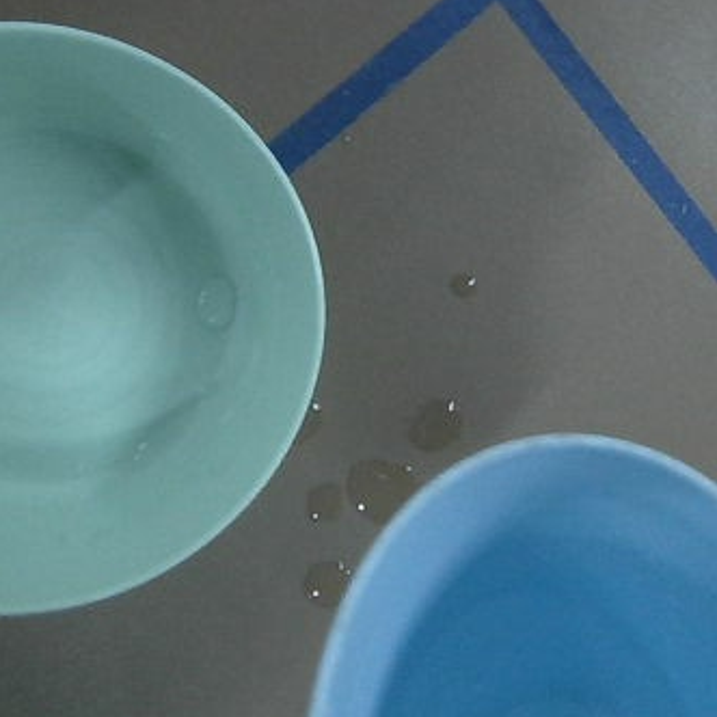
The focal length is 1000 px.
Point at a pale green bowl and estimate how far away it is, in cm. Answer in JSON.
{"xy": [57, 286], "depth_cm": 22.8}
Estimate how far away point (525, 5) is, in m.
0.268
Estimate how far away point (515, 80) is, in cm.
26.8
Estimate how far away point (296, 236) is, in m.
0.212
